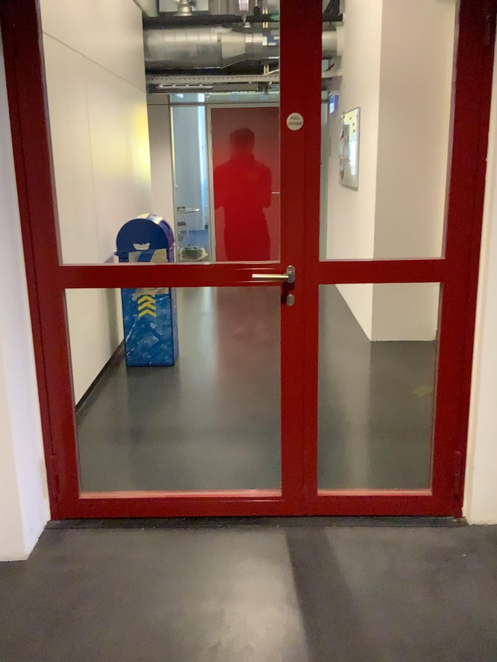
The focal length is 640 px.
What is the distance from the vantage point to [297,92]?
2299 millimetres

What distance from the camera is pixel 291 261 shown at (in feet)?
8.04

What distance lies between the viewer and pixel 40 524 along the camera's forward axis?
2659 millimetres

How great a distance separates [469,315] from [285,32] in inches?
49.3

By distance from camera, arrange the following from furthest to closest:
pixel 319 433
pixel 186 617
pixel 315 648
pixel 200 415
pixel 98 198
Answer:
pixel 98 198, pixel 200 415, pixel 319 433, pixel 186 617, pixel 315 648

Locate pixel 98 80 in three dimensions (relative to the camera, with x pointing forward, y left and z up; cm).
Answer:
(425, 100, 167)

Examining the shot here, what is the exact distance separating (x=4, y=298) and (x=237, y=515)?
4.22ft

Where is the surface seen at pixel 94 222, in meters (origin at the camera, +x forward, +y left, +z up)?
(4.25, 1.02, 0.72)

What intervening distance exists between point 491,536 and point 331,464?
34.0 inches

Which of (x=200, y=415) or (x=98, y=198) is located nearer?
(x=200, y=415)

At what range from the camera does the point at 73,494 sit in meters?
2.72

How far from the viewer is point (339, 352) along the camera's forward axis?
15.3 feet

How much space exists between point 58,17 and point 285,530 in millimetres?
3054

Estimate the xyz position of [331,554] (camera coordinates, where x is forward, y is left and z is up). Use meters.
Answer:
(2.49, -0.32, -0.86)

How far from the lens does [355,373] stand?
4.40 m

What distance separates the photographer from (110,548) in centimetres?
255

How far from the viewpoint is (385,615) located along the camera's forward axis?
2.16m

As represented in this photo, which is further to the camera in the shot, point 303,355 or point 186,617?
point 303,355

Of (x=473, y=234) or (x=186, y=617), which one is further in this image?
(x=473, y=234)

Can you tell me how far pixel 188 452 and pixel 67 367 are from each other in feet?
3.05

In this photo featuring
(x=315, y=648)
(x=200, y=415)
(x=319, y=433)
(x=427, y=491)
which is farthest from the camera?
(x=200, y=415)

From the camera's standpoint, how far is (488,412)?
2563 mm

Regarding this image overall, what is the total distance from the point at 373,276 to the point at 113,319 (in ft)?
8.87
